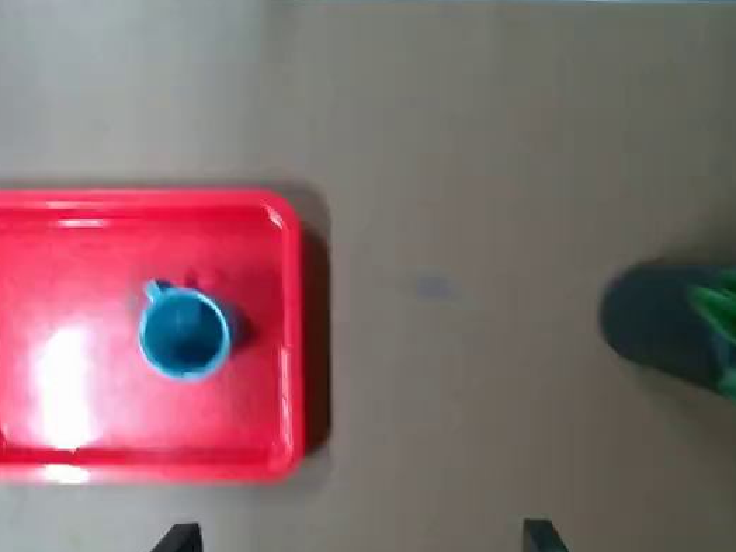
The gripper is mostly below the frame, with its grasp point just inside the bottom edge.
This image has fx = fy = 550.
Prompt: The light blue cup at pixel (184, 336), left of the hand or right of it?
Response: left

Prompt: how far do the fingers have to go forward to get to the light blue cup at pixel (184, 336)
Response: around 0.35 meters

